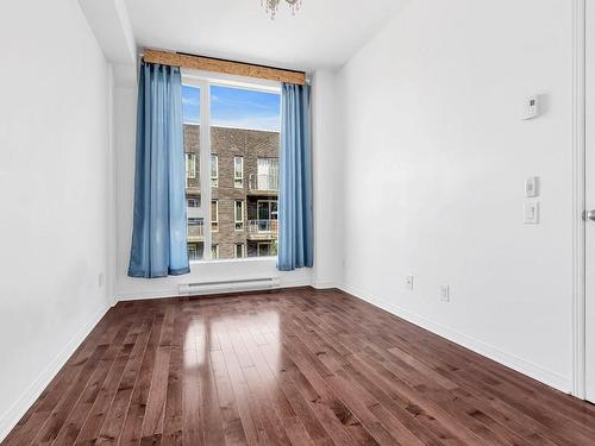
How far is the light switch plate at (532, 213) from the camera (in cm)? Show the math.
Opposite edges: (531, 200), (531, 224)
Real size ≈ 14.6 cm
Size in pixels = 224 - 200 = 24 px
Focal length ≈ 350 px
Distance from the camera = focal length * real size / size in pixels = 350 * 14.6 / 24 = 212.9 cm
